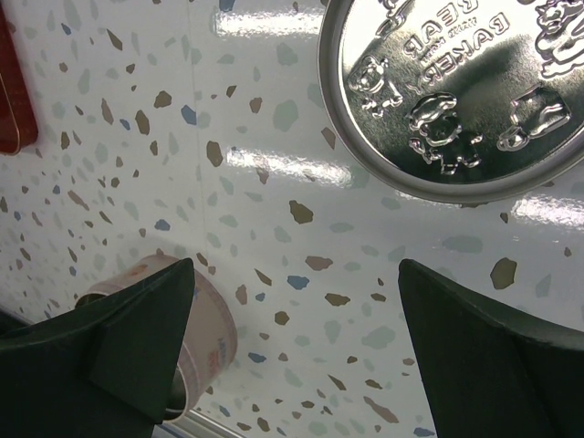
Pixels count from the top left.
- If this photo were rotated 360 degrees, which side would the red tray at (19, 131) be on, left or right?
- Left.
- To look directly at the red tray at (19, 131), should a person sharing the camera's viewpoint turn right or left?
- Left.
